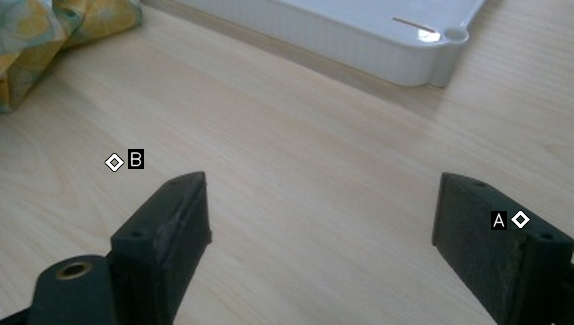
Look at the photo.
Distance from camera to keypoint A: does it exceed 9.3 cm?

no

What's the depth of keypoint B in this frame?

22.1 cm

